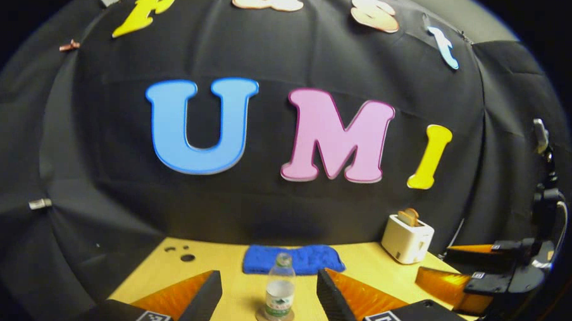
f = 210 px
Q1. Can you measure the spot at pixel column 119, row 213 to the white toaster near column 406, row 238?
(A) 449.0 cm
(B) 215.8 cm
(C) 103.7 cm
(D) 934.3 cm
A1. (C)

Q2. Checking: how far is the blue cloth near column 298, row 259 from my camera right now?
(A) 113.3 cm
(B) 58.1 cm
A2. (B)

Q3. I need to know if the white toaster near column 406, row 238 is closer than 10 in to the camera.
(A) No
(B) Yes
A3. (A)

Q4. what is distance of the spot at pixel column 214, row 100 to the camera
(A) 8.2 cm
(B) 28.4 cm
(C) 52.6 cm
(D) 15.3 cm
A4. (C)

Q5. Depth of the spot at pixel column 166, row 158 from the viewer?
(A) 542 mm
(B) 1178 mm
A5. (A)

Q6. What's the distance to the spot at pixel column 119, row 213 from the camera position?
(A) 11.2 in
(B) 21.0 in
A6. (B)

